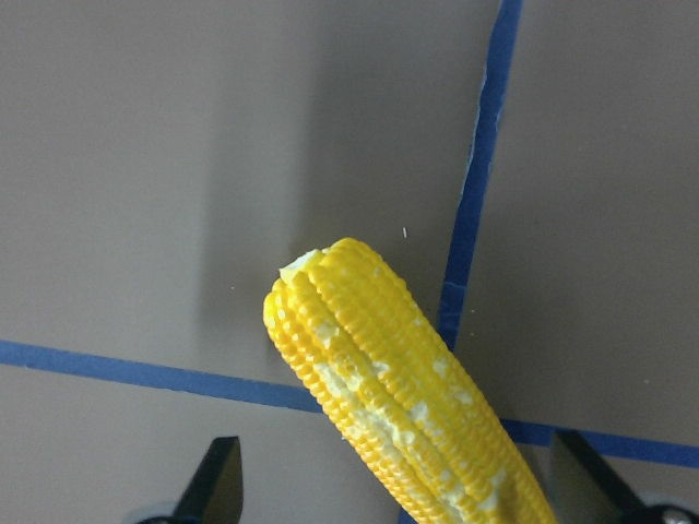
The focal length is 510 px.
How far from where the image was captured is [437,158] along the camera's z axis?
0.674 ft

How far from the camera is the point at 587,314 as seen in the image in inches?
8.47

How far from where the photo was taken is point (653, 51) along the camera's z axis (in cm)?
20.2

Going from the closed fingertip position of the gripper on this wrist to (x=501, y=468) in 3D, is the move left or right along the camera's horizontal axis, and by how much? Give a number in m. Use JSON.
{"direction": "right", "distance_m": 0.040}

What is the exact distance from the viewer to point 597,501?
0.116 meters

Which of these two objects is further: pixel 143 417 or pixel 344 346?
pixel 143 417

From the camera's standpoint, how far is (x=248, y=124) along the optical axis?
7.95 inches

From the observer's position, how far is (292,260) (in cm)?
21.0

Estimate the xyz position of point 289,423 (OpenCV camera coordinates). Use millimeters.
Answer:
(-27, 69, 218)

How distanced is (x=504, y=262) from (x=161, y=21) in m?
0.167

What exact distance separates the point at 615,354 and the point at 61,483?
0.246 m

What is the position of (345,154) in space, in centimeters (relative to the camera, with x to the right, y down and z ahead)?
(-0.3, -4.4, 20.4)

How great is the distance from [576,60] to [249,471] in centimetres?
21.9

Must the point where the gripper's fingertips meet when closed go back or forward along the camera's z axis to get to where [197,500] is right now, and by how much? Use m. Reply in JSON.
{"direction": "back", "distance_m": 0.048}

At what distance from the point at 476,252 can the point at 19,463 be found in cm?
21.6

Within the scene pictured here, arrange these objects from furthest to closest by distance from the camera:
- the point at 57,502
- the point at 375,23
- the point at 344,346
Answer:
1. the point at 57,502
2. the point at 375,23
3. the point at 344,346

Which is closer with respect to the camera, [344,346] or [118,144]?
[344,346]

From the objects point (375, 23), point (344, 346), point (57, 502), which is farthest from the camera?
point (57, 502)

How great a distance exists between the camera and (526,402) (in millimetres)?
220

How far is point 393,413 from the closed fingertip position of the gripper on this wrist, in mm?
10

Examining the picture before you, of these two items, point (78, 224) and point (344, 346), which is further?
point (78, 224)

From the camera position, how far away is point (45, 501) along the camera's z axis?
0.220m

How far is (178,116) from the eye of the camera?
7.91 inches

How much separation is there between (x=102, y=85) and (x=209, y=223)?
6.7cm

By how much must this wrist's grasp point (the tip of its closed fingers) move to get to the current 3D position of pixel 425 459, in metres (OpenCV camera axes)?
(0.012, 0.008, 0.008)

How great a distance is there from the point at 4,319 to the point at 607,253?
25.3 centimetres

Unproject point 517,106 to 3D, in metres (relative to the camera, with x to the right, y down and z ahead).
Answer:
(0.066, -0.063, 0.203)
